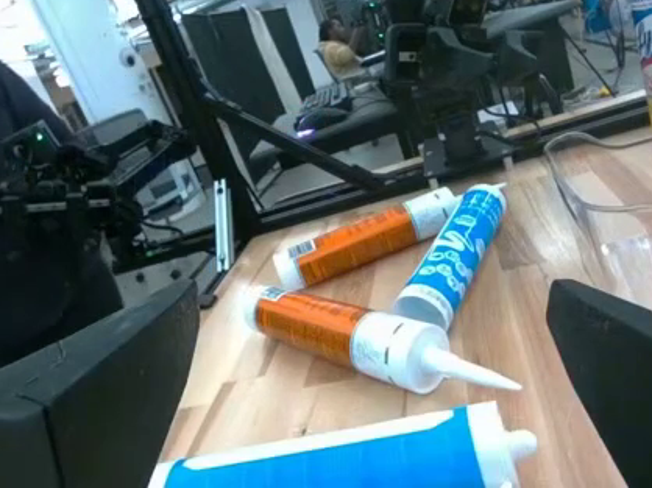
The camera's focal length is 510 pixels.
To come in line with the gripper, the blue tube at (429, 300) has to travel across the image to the left.
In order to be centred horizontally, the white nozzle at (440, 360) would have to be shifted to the left.
